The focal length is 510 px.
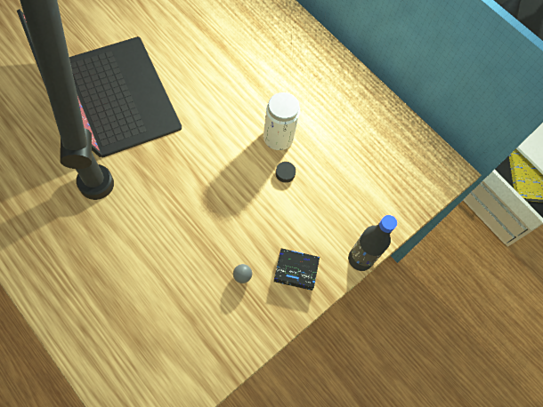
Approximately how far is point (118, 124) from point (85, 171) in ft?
0.69

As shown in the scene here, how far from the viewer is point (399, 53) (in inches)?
51.45

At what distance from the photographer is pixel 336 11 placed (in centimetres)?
140.8

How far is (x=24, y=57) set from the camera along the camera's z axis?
4.365 ft

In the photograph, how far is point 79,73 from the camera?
130.8 cm

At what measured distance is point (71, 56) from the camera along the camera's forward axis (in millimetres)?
1328

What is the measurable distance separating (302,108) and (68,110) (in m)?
0.62

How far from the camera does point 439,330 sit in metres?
1.92

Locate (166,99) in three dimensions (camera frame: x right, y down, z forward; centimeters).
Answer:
(-26.7, -26.4, 129.7)

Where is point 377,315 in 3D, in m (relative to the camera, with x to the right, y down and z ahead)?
(0.406, 0.426, 1.926)

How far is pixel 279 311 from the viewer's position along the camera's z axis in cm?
111.3

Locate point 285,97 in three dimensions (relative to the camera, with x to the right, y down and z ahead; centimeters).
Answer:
(3.2, -24.3, 116.8)

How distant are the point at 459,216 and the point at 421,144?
36.36 inches

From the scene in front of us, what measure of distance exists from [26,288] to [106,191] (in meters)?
0.27

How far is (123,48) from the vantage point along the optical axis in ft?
4.43

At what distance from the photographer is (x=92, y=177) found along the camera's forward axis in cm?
111.9
